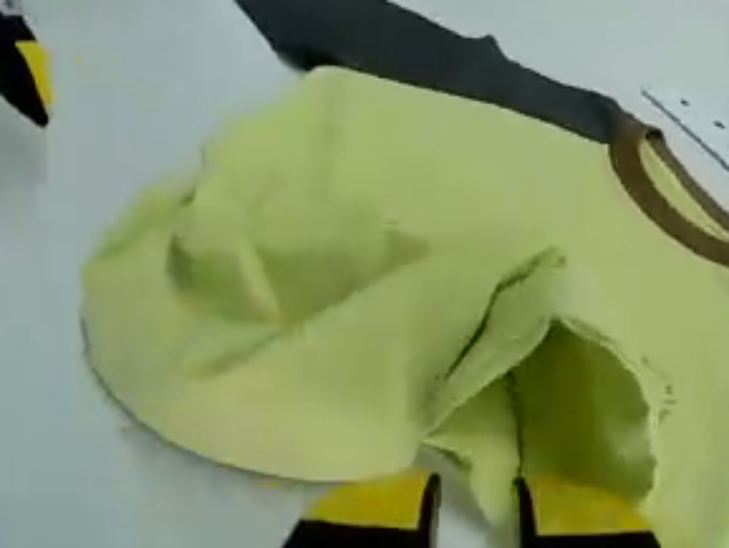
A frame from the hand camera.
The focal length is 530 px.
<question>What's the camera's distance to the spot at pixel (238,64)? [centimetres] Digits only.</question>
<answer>32.4</answer>
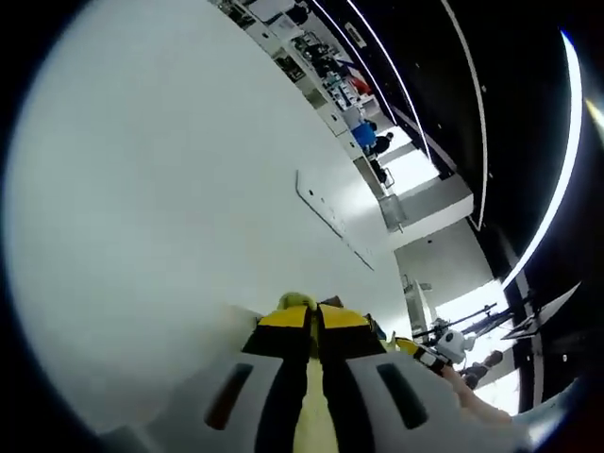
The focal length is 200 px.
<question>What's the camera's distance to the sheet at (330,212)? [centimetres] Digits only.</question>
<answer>35.1</answer>
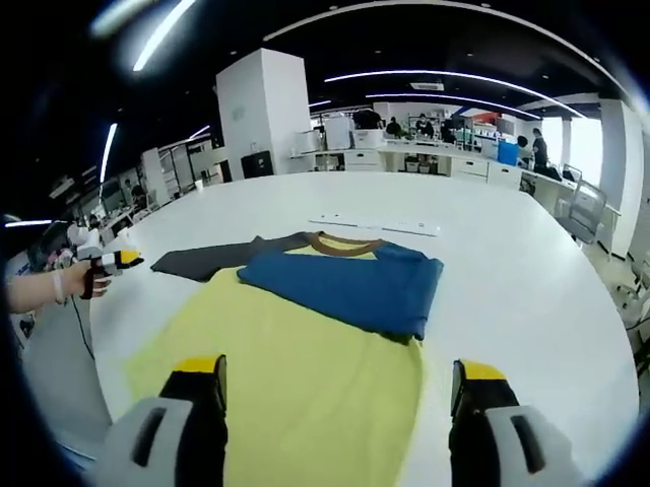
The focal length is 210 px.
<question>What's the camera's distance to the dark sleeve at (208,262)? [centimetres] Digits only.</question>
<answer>39.3</answer>
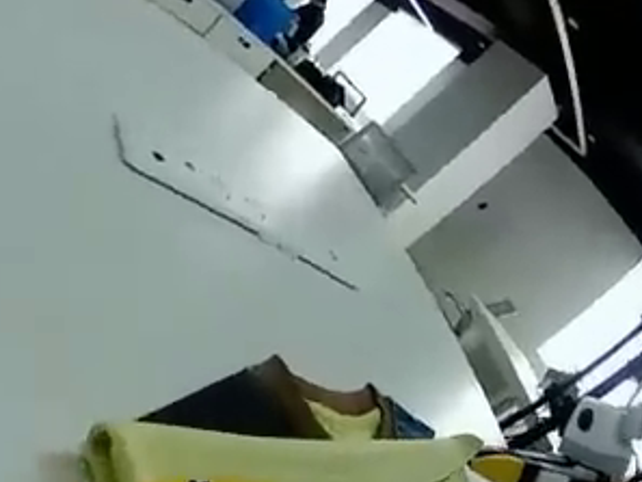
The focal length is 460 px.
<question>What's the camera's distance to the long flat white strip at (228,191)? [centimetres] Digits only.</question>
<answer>36.5</answer>
